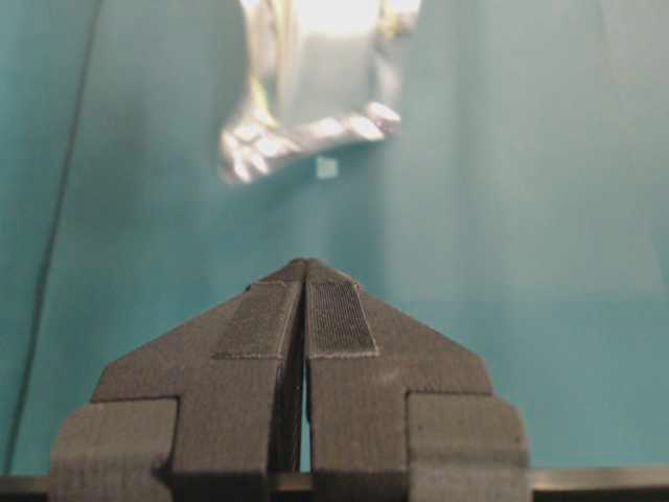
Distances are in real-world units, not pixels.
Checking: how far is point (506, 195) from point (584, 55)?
78 millimetres.
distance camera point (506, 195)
253 millimetres.
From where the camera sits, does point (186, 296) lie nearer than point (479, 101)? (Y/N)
Y.
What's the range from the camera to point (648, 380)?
225 millimetres.
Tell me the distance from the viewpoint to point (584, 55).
279 millimetres.
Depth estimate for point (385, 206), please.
248 millimetres.
